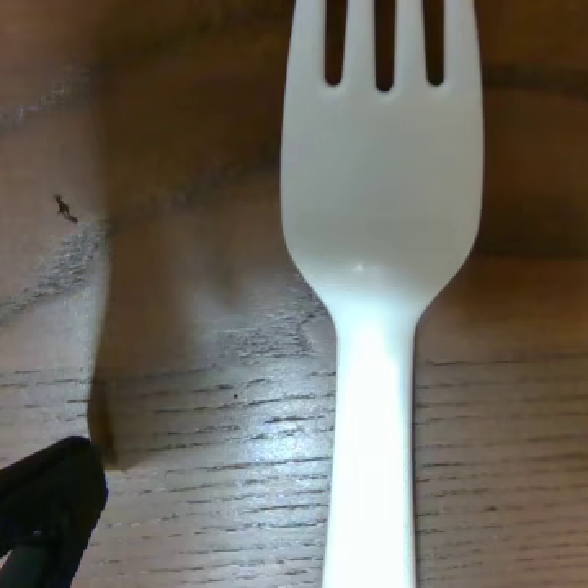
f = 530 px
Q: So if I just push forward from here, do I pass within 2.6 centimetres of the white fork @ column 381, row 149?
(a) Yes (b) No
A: (b) No
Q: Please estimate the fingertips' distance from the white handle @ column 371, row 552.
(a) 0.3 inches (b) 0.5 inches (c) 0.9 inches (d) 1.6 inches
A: (c) 0.9 inches
